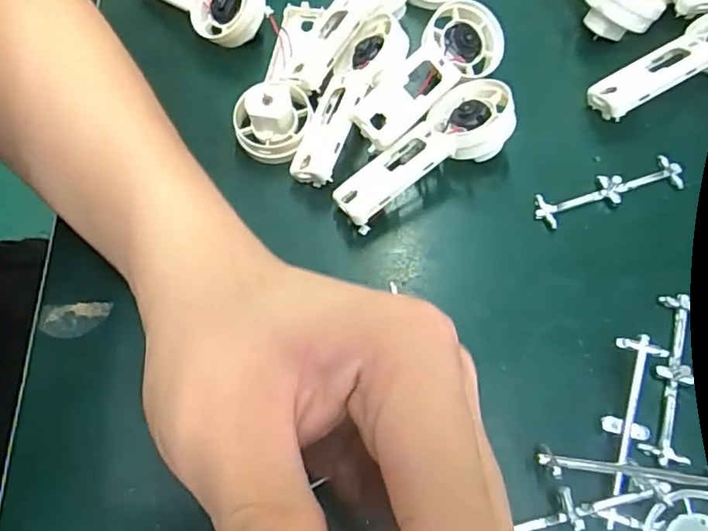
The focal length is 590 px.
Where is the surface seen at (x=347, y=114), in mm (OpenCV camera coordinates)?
(-3, -68, 267)

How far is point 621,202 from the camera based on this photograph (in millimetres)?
272

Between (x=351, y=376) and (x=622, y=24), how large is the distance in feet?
0.841

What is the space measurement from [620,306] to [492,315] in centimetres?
5.5

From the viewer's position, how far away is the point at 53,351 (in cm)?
25.4

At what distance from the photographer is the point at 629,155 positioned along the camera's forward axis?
0.929ft

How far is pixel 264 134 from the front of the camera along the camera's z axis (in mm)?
286

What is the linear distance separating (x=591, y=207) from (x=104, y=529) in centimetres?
24.6

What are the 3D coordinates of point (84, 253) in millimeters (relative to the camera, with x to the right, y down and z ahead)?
(-123, -5, 268)

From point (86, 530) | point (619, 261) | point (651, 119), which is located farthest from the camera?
point (651, 119)

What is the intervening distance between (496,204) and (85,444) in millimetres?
205

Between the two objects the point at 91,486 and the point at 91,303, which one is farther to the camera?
the point at 91,303

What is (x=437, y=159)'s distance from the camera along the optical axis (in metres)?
0.260

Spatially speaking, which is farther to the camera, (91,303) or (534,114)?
(534,114)

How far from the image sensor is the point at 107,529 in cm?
22.2

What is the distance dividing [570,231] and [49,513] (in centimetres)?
24.6

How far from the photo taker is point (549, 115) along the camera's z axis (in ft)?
0.981

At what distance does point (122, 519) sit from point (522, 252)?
0.652 feet

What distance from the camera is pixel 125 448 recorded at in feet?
0.765

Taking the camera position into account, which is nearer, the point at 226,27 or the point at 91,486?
the point at 91,486

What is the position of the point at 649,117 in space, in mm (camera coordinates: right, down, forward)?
(146, -73, 291)

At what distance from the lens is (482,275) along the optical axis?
0.264 metres

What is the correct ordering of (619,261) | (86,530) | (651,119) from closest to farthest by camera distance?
(86,530), (619,261), (651,119)
